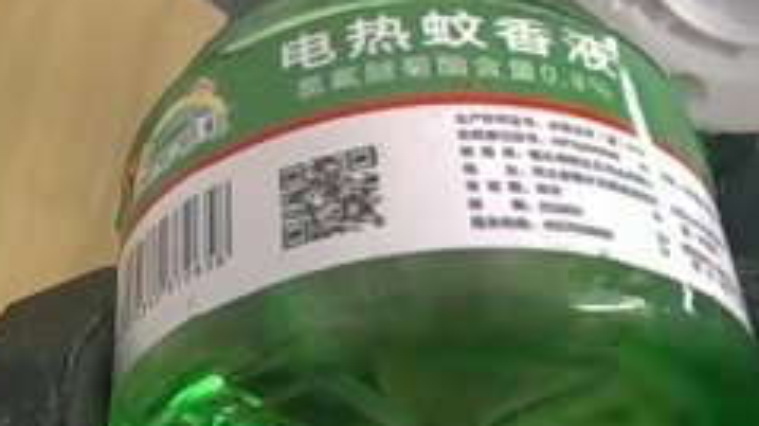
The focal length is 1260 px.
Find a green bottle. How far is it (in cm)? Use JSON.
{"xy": [436, 360], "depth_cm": 7.1}
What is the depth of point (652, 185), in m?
0.076
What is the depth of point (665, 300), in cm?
7.1
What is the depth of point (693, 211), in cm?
7.8
